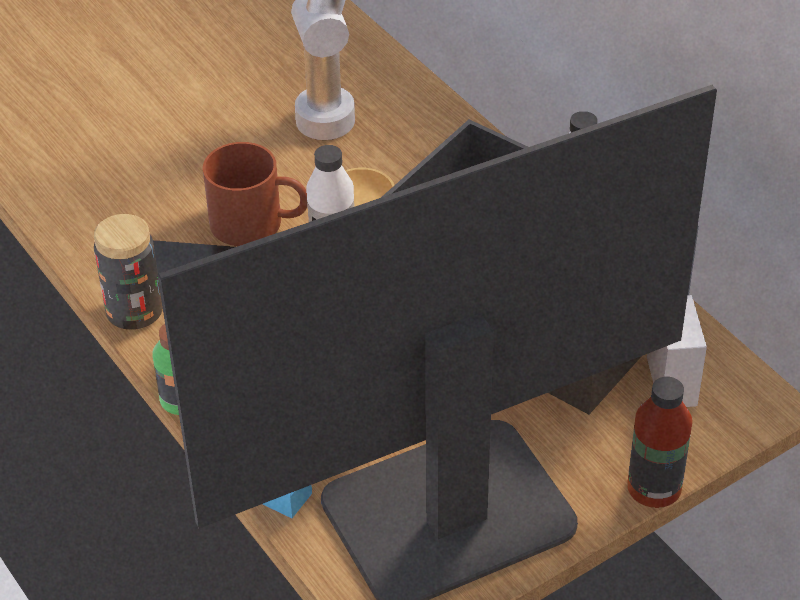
Operator: So how far away from us is the mug at column 250, row 204 in this picture? Use cm. Number only.
Robot: 203
Operator: How much depth separates the bottle at column 660, row 445 from pixel column 237, row 547? Use cm. Number only.
Robot: 94
Operator: How far into the scene is the jar at column 127, row 271, counting from the camera? Use cm. Number only.
Robot: 191
Operator: As seen in the photo, which lies farther from the camera: the monitor at column 436, row 343 or pixel column 533, row 456?
Robot: pixel column 533, row 456
Operator: Give an estimate of the distance between the jar at column 127, row 271 and pixel column 376, row 0. Use cm. Number only.
Robot: 94
Operator: how far apart the mug at column 250, row 204 and pixel column 117, row 494
Use cm. Number only.
Robot: 86
